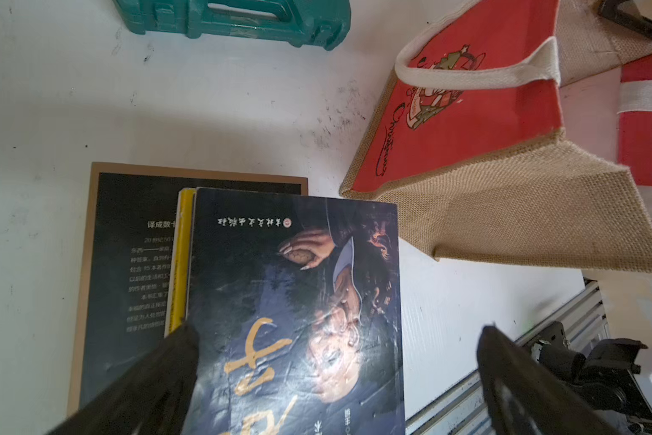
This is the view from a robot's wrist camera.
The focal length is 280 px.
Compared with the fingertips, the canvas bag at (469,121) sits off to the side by 10.5 centimeters to the right.
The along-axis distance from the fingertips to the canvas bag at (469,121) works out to 15.9 centimeters.
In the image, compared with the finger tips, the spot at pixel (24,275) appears higher.
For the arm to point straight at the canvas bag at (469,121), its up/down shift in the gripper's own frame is 2.6 centimeters up.
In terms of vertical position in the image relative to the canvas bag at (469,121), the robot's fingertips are further down.
